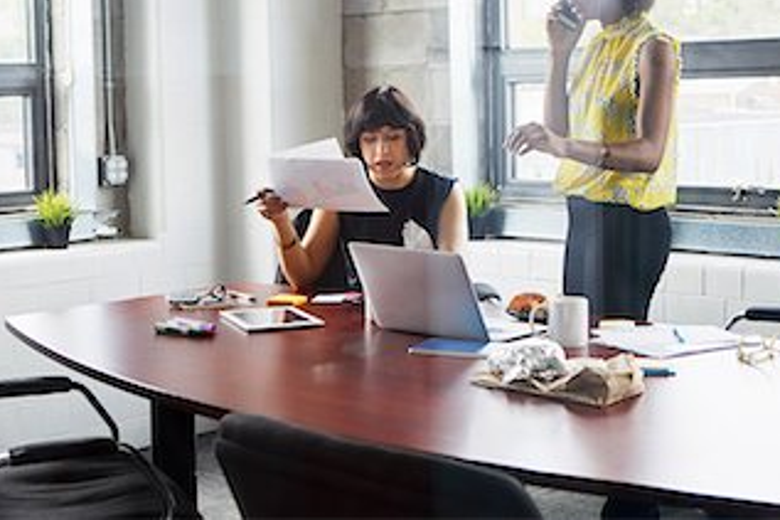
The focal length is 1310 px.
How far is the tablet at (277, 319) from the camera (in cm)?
260.9
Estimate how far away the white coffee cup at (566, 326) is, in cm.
229.9
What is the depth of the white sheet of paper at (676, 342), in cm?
228.3
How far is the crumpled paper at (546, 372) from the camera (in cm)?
193.0
